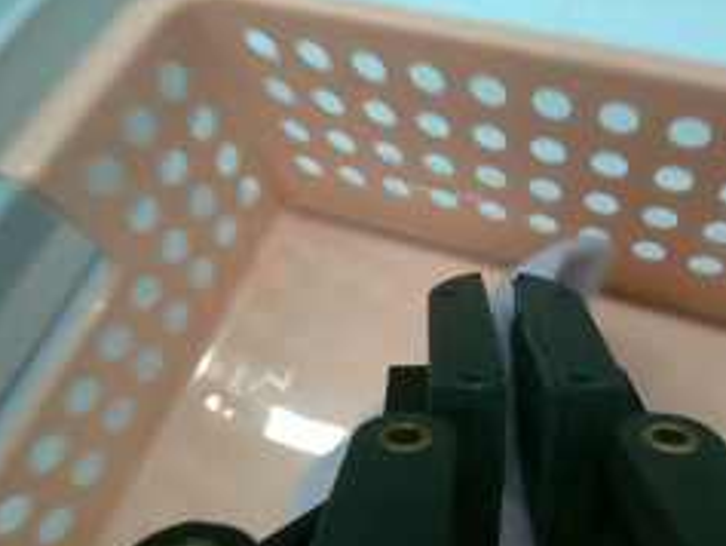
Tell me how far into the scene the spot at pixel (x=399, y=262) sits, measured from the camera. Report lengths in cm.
~21.2 centimeters
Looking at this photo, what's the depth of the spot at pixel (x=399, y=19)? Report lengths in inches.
~5.8 inches
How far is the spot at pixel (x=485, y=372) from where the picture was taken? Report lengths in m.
~0.079 meters
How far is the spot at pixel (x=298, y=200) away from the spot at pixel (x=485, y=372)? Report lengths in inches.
~6.1 inches
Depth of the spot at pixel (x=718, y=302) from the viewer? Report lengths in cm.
~17.5 centimeters
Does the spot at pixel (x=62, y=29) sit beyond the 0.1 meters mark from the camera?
yes
